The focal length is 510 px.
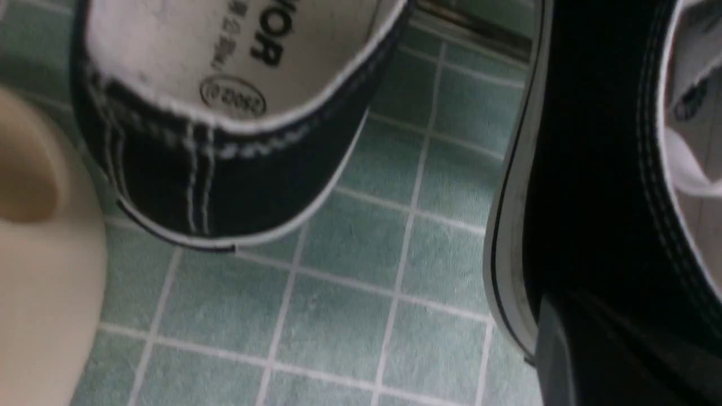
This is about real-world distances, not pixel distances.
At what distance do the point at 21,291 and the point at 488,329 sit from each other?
188mm

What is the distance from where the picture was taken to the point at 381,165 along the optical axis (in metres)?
0.245

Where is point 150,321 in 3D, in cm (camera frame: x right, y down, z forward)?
(-8.6, 4.6, 20.8)

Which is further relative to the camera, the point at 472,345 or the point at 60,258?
the point at 472,345

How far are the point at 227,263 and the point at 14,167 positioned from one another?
8.6cm

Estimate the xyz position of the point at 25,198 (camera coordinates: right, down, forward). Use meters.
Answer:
(-0.122, -0.003, 0.186)

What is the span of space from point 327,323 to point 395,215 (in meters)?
0.059

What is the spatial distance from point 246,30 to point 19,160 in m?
0.111

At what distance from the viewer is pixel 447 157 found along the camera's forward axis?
0.253m

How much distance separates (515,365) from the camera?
23.9 cm

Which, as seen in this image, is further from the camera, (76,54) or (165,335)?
(165,335)

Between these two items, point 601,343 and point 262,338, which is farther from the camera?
point 262,338

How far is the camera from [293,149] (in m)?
0.086

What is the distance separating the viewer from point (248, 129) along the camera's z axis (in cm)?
7.5

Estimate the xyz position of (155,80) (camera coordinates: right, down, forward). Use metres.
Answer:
(-0.053, -0.033, 0.132)

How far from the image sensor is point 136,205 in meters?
0.102

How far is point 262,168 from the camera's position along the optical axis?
0.086m

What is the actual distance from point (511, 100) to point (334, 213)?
113 millimetres

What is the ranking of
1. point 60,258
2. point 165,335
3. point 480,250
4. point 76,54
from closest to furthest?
point 76,54 → point 60,258 → point 165,335 → point 480,250

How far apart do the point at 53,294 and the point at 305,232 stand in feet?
0.323

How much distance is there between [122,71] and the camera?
7.0 centimetres

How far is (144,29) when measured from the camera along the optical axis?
0.436ft

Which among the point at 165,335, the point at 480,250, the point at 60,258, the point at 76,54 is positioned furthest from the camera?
the point at 480,250
